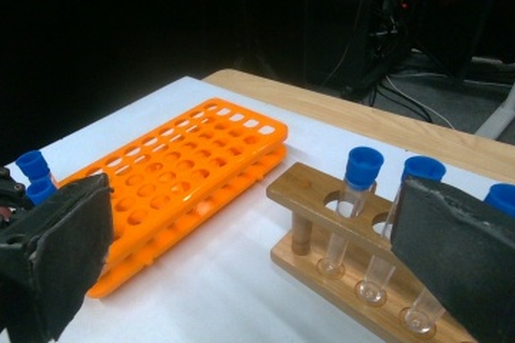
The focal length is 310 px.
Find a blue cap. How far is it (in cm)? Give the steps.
Pixel: (366, 160)
Edge pixels: (359, 191), (368, 147)
Apparent span = √((368 - 359)² + (191 - 147)²) = 45 px
Actual span ≈ 2.2 cm
Distance from the camera = focal length × actual span / apparent span = 310 × 2.2 / 45 = 15.2 cm
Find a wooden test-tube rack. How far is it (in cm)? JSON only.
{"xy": [305, 189], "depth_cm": 19.7}
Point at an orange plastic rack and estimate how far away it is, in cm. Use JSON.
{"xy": [180, 170], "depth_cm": 29.1}
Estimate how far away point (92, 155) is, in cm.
42.8
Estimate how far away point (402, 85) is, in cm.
168.7
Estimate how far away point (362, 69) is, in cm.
151.4
